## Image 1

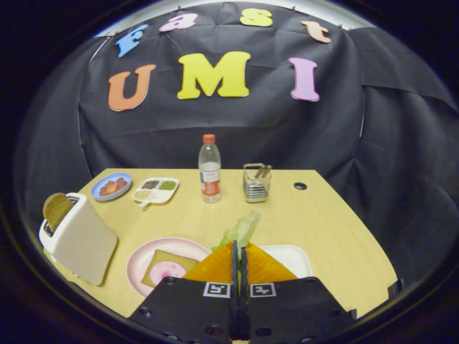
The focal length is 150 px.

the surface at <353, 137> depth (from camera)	26.5 inches.
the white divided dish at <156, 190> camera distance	20.6 inches.
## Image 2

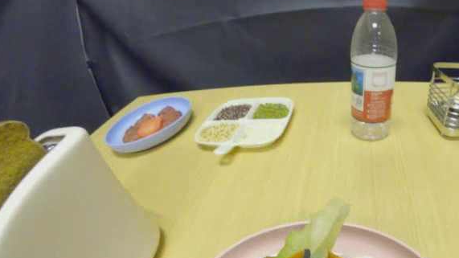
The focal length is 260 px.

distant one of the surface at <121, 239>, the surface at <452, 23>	The surface at <452, 23>.
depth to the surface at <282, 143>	15.6 inches.
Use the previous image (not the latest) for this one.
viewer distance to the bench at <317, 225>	14.6 inches.
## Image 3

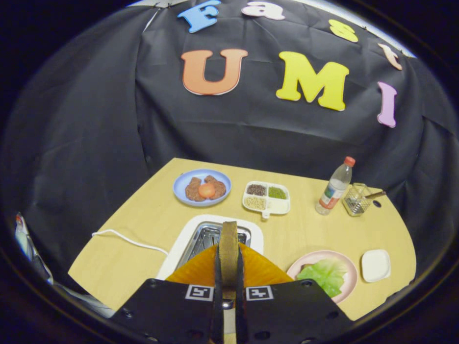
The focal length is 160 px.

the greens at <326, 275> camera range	8.8 inches.
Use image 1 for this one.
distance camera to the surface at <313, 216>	16.2 inches.
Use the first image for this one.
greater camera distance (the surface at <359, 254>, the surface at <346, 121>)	The surface at <346, 121>.
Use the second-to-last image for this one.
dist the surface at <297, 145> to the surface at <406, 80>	19.0 inches.
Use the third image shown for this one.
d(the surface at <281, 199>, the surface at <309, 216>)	4.8 inches.
